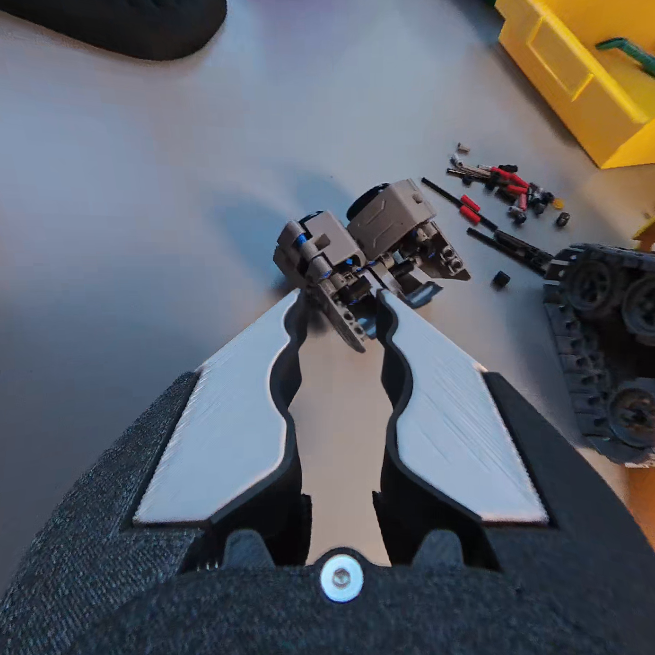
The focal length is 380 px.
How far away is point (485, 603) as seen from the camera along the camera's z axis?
0.047m

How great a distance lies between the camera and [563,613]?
4.7 centimetres

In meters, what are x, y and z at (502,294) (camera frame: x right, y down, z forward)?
(0.114, -0.020, 0.240)

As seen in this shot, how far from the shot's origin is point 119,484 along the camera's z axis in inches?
2.73

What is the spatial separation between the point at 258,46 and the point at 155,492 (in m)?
0.341

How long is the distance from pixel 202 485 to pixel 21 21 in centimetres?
34.1

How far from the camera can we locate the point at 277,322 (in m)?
0.114

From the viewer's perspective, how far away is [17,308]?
178mm

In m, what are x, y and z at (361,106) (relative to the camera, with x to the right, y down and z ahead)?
(0.028, -0.169, 0.295)

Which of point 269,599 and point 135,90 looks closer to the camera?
point 269,599

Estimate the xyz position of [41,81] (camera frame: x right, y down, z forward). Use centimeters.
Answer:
(-16.9, -14.6, 24.0)

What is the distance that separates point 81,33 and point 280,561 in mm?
332

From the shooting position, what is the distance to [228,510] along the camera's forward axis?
6.4 centimetres

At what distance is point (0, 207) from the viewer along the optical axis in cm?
19.8

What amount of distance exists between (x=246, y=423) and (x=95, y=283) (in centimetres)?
14.9

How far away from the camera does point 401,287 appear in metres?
0.195

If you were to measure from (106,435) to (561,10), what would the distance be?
0.553 metres

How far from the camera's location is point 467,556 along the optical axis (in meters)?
0.064

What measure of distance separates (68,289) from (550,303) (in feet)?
0.892
